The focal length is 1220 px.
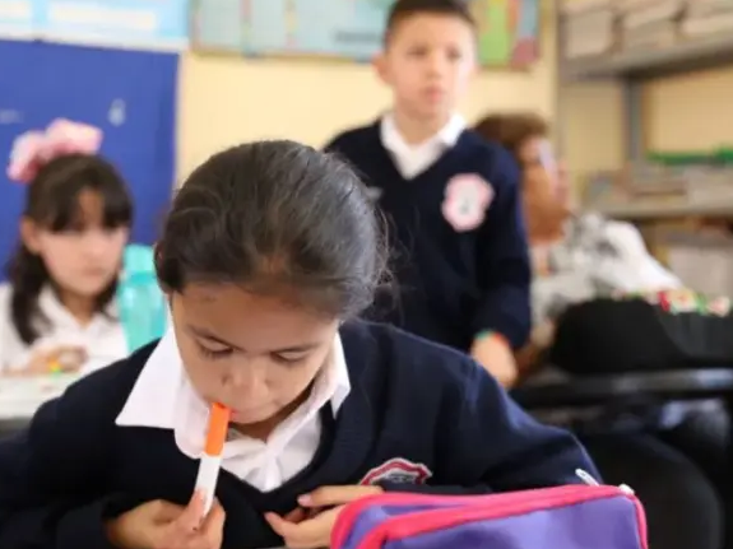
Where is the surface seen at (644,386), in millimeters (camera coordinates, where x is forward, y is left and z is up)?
(1842, -414, -167)

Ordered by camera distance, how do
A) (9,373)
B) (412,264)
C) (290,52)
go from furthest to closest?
(290,52), (412,264), (9,373)

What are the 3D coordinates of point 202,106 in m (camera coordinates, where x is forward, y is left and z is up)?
(3.17, 0.43, 0.44)

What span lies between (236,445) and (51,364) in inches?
39.3

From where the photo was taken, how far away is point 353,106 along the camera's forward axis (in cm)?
339

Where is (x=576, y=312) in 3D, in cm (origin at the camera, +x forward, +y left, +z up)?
(213, -36, -7)

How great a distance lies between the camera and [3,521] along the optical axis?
1024 mm

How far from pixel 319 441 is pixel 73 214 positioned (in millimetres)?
1279

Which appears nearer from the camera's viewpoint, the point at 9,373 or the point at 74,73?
the point at 9,373

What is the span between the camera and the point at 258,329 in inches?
36.6

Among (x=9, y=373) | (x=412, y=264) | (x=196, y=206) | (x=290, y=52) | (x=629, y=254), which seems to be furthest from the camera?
(x=290, y=52)

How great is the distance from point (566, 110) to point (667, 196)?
1.68 ft

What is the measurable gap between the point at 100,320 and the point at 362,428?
1270mm

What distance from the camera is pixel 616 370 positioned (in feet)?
6.61

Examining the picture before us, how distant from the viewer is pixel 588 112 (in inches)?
148

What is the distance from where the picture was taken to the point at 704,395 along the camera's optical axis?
206 cm

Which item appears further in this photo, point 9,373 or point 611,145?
point 611,145

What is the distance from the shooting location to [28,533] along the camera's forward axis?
1.00 meters

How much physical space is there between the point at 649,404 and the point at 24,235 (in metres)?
1.19

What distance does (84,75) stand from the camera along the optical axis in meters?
2.98

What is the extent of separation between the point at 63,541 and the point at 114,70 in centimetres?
218

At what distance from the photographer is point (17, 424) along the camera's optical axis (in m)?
1.42
